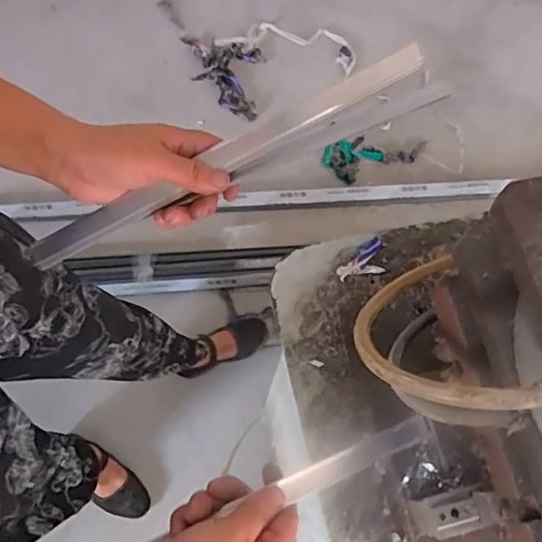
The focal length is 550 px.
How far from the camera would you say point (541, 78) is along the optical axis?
5.767 ft

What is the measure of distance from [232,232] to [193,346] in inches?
14.80

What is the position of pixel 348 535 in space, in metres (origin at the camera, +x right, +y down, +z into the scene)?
(0.067, 0.229, 0.480)

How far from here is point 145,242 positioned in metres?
1.48

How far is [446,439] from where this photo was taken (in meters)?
0.44

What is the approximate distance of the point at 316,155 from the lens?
64.61 inches

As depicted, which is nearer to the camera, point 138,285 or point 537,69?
point 138,285

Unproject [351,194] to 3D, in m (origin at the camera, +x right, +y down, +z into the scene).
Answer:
(0.225, -0.215, 1.552)

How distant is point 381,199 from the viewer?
5.103 feet

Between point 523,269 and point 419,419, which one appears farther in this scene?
point 419,419

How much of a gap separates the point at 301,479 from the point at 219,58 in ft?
5.18

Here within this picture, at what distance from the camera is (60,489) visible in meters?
1.04

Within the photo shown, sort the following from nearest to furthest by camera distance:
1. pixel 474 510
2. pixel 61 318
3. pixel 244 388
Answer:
pixel 474 510, pixel 61 318, pixel 244 388

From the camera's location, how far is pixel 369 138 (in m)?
1.68

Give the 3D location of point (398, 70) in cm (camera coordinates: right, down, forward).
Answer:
(9.5, -15.0, 41.5)

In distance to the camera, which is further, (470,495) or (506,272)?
(470,495)

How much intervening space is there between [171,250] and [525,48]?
1352 millimetres

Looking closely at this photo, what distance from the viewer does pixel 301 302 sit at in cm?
55.9

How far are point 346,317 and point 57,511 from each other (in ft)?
2.45

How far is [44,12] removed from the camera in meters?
1.98

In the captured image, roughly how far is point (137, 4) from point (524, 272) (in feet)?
6.50

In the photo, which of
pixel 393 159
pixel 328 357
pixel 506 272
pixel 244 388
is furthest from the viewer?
pixel 393 159

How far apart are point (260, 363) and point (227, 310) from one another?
0.520ft
